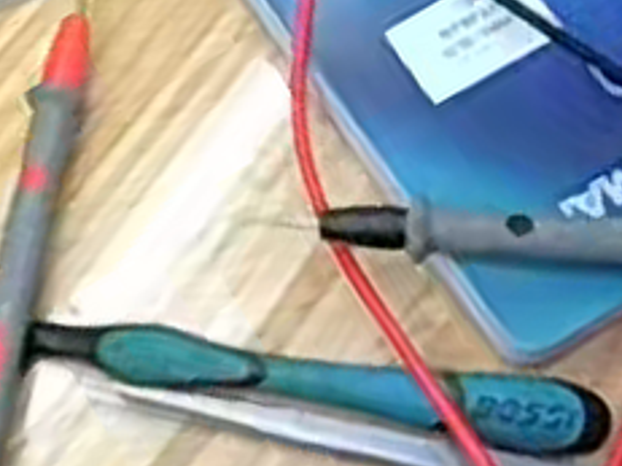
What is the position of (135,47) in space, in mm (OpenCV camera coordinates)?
(-43, -45, 412)

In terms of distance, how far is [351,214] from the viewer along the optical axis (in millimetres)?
374

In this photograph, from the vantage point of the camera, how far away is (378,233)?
1.225 ft

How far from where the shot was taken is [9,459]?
1.224 feet

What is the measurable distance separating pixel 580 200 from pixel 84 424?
120 millimetres

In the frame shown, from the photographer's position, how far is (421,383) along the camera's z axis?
372 mm

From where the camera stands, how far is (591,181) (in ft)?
1.266

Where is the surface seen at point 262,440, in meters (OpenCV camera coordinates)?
(-0.011, 0.045, 0.376)

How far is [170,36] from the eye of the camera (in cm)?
41.4

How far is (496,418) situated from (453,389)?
0.036 ft

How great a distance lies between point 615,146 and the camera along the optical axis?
0.389 meters

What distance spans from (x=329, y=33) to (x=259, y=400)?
0.087 meters

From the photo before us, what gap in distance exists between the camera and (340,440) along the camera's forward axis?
1.235ft

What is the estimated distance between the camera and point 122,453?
1.235 ft

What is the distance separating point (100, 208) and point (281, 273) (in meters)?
0.045

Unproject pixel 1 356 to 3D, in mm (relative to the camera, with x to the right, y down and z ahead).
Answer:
(-68, 27, 374)

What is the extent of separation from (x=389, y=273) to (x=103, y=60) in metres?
0.086

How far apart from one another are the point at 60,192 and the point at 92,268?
0.019 meters
